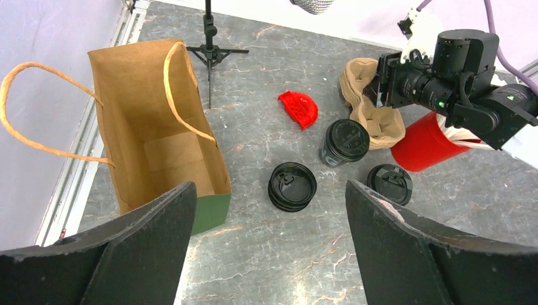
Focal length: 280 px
**Question:** how far in front of the tool tip is the black lid seen at (389, 181), along the approach
Tell me briefly.
**Answer:** 207 millimeters more.

**Question:** For alignment with the black lid seen at (389, 181), what lateral step should the arm take? Tell me briefly.
**Answer:** Just about 223 millimeters to the right.

